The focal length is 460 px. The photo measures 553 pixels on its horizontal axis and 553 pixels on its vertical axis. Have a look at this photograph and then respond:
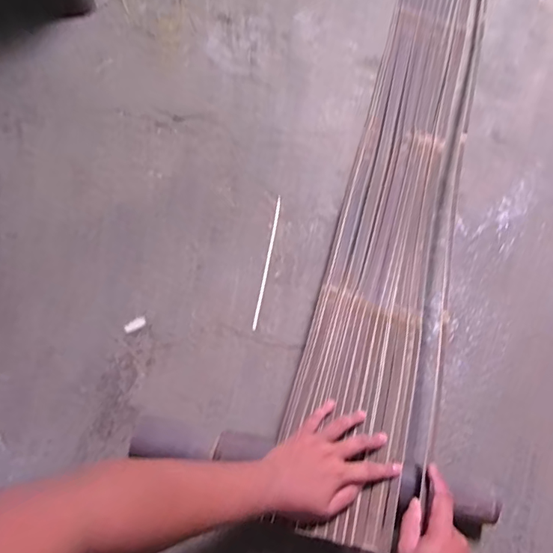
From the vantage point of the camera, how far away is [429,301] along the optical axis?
30.19 inches

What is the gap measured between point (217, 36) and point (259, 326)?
26.87 inches

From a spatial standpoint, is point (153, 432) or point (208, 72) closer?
point (153, 432)

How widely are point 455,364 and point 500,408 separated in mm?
96

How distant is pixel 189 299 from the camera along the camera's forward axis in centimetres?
77.6

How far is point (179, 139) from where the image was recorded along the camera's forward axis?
0.95m

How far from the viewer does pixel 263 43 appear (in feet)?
3.49

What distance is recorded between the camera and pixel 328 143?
91.8cm

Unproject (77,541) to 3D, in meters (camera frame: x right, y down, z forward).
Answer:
(-0.125, 0.170, 0.298)

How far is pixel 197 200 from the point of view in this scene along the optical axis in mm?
868

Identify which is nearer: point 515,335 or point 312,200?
point 515,335

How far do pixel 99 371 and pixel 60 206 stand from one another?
0.33 m

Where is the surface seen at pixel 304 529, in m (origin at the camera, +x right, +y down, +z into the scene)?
(0.037, 0.313, 0.547)

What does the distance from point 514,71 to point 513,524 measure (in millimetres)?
902

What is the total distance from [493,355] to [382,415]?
239mm

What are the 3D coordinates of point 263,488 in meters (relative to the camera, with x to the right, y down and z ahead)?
(-0.013, 0.232, 0.491)

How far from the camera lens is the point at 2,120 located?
3.128 ft

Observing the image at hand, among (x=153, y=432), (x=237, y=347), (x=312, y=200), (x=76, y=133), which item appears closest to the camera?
(x=153, y=432)

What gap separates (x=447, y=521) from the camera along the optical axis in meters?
0.49

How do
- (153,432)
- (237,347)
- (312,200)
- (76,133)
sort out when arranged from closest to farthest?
(153,432) < (237,347) < (312,200) < (76,133)

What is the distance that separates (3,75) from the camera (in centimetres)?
102.5

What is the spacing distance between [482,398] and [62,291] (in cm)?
69.4
